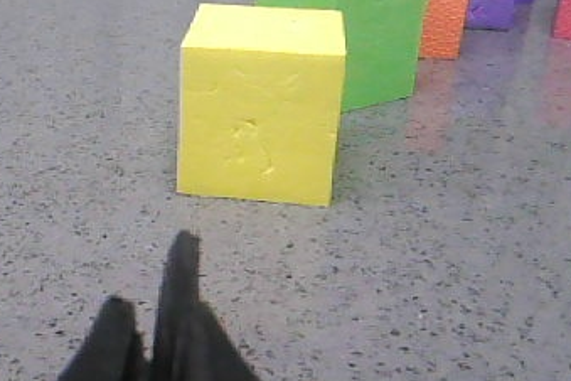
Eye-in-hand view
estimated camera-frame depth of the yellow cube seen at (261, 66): 30.0 cm
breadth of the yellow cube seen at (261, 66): 5.8 cm
